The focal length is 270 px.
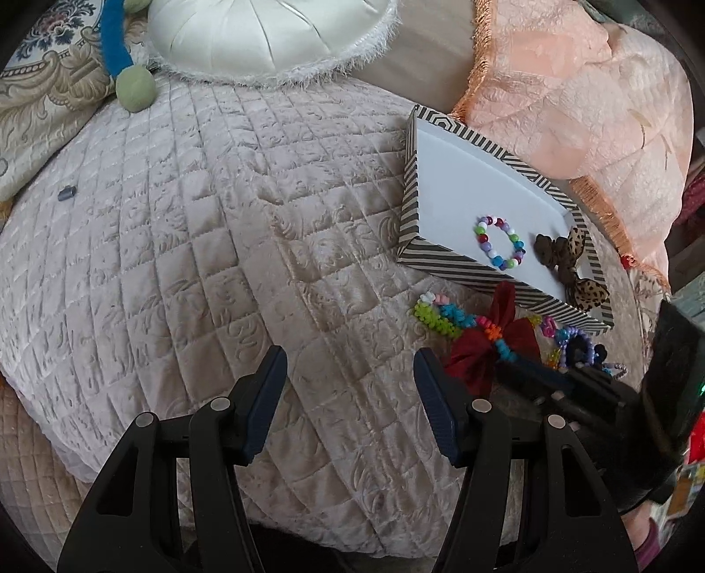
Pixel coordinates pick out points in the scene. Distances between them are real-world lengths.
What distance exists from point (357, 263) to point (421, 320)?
0.064 m

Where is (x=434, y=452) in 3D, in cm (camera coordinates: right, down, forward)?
(5.8, 10.9, 15.2)

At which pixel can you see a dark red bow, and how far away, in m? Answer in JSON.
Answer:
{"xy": [506, 331], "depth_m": 0.173}

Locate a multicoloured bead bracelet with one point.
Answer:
(499, 241)

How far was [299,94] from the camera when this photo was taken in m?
0.285

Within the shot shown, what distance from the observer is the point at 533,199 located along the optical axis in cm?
33.2

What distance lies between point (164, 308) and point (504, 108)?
0.531m

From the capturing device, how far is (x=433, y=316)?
0.633 ft

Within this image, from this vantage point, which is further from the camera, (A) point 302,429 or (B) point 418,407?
(B) point 418,407

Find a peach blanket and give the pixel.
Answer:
(573, 88)

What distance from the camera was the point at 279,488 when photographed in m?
0.125

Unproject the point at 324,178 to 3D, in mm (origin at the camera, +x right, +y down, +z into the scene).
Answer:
(-22, -98, 228)

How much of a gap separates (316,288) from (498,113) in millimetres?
438

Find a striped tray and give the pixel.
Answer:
[407, 194]

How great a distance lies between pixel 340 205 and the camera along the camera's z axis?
0.722 feet

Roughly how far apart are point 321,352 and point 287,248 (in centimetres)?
7.5

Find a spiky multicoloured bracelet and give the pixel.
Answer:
[445,319]

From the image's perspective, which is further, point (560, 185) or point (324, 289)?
point (560, 185)

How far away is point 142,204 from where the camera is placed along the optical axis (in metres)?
0.169

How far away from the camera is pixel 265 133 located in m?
0.235

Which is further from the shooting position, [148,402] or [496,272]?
[496,272]

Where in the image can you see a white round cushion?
(264, 39)

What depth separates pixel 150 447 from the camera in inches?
2.02
